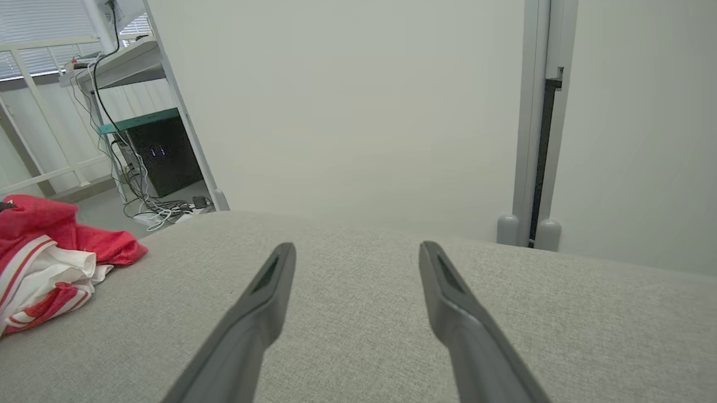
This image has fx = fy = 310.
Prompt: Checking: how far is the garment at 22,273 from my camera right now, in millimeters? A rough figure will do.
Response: 298

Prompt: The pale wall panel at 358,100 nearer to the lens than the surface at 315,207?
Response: yes

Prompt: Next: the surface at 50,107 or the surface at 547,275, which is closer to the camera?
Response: surface at 547,275

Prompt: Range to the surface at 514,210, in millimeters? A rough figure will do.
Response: 616

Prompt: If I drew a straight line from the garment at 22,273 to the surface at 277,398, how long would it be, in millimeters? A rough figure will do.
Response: 334

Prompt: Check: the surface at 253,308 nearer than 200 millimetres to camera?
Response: yes

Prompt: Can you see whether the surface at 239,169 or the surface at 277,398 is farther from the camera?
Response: surface at 239,169

